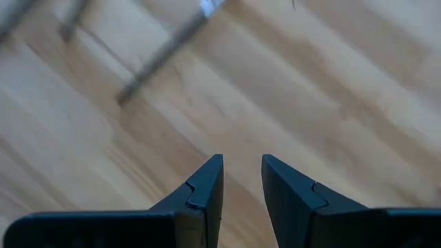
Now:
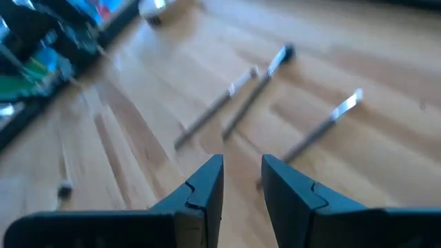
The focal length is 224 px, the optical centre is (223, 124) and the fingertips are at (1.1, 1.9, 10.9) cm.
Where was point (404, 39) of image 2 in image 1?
out of view
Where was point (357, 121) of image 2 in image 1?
[229, 14]
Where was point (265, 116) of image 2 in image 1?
[119, 5]
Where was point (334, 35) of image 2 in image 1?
out of view
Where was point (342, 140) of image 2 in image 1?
[212, 40]
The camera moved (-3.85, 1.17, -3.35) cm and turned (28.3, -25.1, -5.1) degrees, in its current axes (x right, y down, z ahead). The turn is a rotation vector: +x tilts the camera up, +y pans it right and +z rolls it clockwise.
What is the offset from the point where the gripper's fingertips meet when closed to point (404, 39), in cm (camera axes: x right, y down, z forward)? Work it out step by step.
In image 1: out of view, so can't triangulate
Estimated depth ≈ 23.6 cm
Right of the camera ≈ 19.3 cm
Down from the camera ≈ -9.1 cm
Offset = (right, down, depth) - fingertips = (19.3, -9.1, 23.6) - (1.1, 1.9, 10.9) = (18.2, -11.0, 12.7) cm
If I closed now, would that point be between the fingertips? no
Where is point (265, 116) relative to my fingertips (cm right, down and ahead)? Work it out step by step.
In image 1: (119, 5)
Lens distortion: small
Corrected for the turn = (119, 5) rotated by (-28.3, 25.1, 5.1) degrees = (235, 128)
Shift in x = 235 - 265 = -30 px
Pixels from centre = 235 - 223 = 12 px
Depth = (focal length * move right - pixels from centre * move ahead) / shift = (224 * (-3.85) - 12 * (-3.35)) / (-30) = (-862.4 - (-40.2)) / (-30) = -822.2 / (-30) = 27.4 cm
Right of the camera = (x - centre x) * depth / focal length = (265 - 223) * 27.4 / 224 = 5.1 cm
Down from the camera = (y - centre y) * depth / focal length = (116 - 124) * 27.4 / 224 = -1.0 cm
Offset = (right, down, depth) - fingertips = (5.1, -1.0, 27.4) - (1.1, 1.9, 10.9) = (4.0, -2.9, 16.5) cm
If I closed now, would that point be between the fingertips? no
